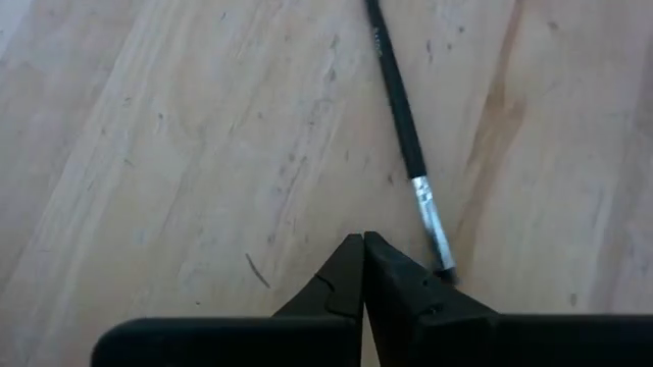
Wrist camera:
[request] Give me the depth of the point at [244, 252]. Reply in plain English.
[reply] Roughly 0.113 metres.
[request] Give me the depth of the point at [270, 31]. Reply in plain English.
[reply] Roughly 0.125 metres.
[request] Give me the depth of the point at [417, 194]. Reply in plain English.
[reply] Roughly 0.111 metres.
[request] Give me the depth of the point at [538, 274]. Reply in plain English.
[reply] Roughly 0.105 metres.
[request] Give me the depth of the point at [570, 162]. Reply in plain English.
[reply] Roughly 0.109 metres.
[request] Give me the depth of the point at [241, 102]. Reply in plain English.
[reply] Roughly 0.122 metres.
[request] Is the separation between the point at [519, 156] and the camera under 0.2 metres? Write 1 for yes and 0 for no.
[reply] 1
[request] In three-dimensional space, how far apart are the point at [519, 156] and the point at [538, 274]? Reply in plain English.
[reply] Roughly 0.039 metres.
